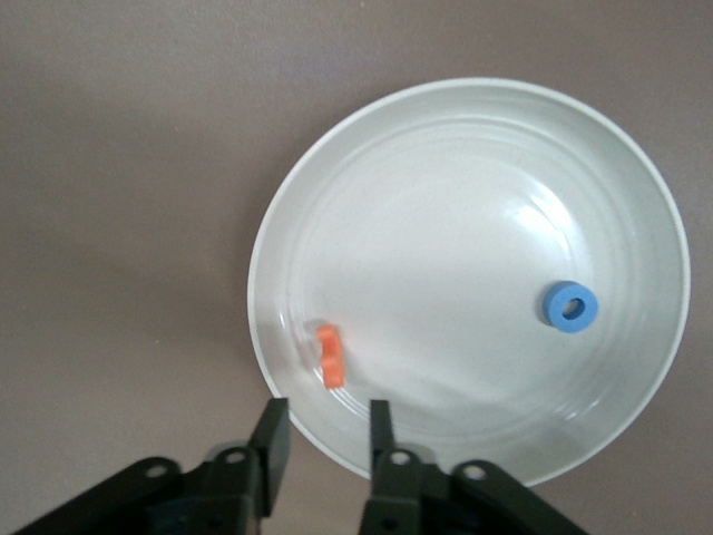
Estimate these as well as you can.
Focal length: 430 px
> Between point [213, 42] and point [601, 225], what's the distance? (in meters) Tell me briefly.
Just about 0.198 m.
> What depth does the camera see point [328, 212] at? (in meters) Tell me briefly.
0.203 m or so.
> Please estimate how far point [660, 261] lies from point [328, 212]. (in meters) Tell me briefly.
Straight line: 0.152 m.
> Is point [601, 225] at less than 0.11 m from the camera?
no
